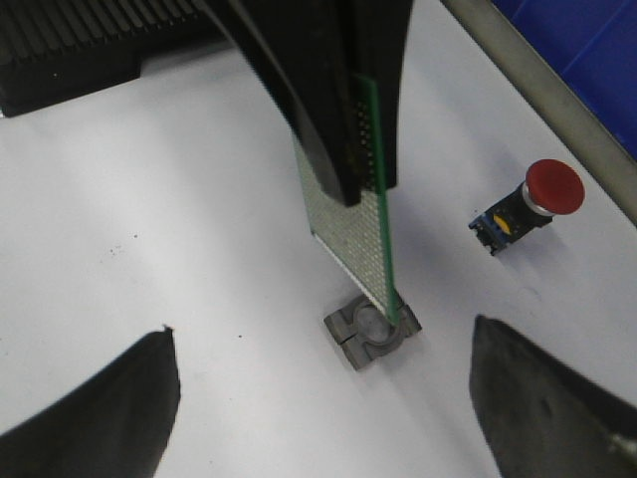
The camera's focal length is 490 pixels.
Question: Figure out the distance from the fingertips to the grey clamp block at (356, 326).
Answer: Roughly 7.4 inches

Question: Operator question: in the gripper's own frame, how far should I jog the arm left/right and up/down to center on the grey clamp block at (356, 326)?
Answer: 0.9 inches to the right, then 3.6 inches down

